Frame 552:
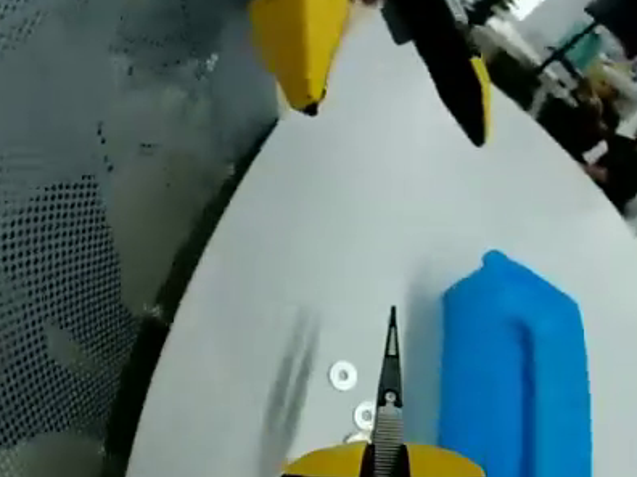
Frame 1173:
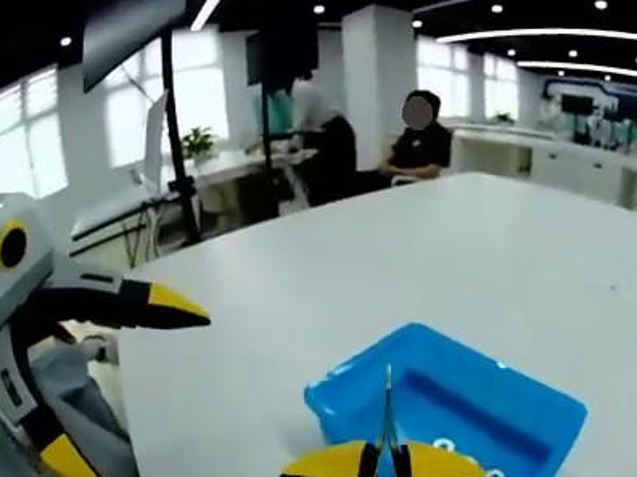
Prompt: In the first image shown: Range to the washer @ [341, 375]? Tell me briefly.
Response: Its depth is about 6.9 in.

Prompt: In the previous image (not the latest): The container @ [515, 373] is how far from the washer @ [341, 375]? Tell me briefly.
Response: Just about 6.1 in.

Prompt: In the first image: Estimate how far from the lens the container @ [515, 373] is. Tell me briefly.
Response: 8.7 in or so.

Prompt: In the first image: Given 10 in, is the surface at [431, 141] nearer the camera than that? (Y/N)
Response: N

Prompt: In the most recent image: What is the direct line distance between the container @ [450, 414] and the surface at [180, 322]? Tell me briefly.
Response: I'd say 8.6 in.

